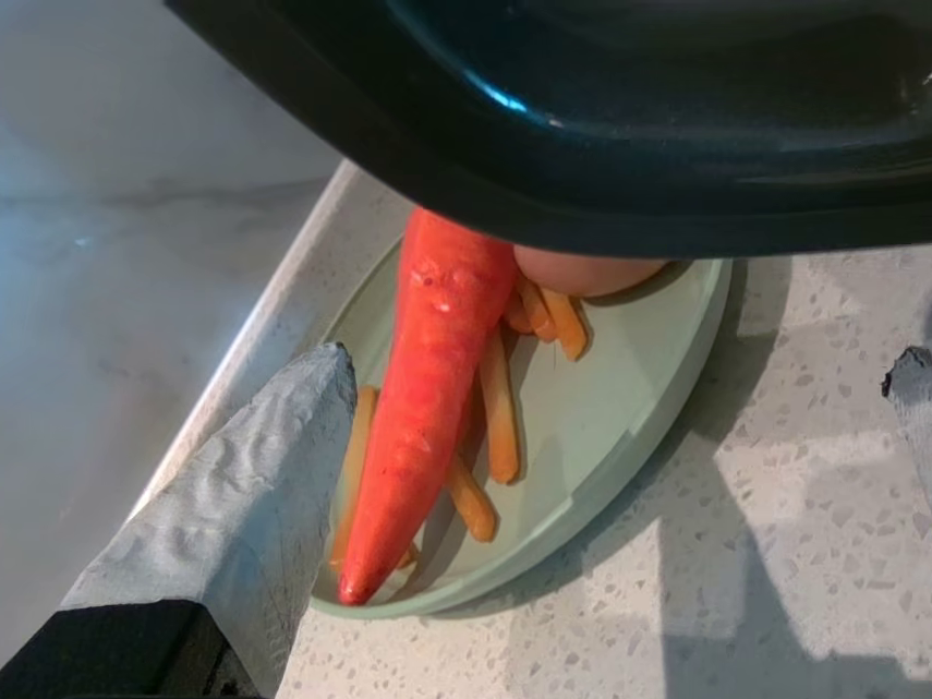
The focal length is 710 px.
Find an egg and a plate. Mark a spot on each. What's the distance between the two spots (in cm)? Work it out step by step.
Egg: pixel (584, 276), depth ≈ 22.1 cm
Plate: pixel (598, 401), depth ≈ 21.7 cm
Difference across the image ≈ 3.9 cm
Depth difference = 22.1 - 21.7 = 0.4 cm
Total distance = sqrt(difference across the image^2 + depth difference^2) = sqrt(3.9^2 + 0.4^2) = 3.9 cm
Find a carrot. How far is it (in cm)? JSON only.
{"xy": [458, 270], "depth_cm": 23.5}
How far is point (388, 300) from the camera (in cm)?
33.0
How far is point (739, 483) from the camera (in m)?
0.17
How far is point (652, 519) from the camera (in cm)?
18.5
